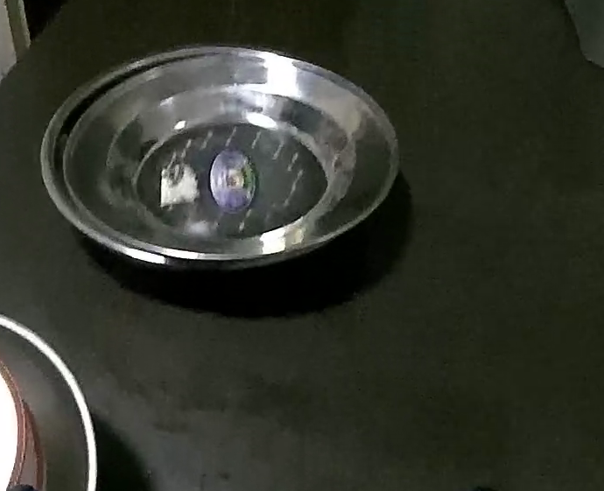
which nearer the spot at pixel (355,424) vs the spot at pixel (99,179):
spot at pixel (355,424)
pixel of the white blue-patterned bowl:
not in view
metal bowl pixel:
(61,420)
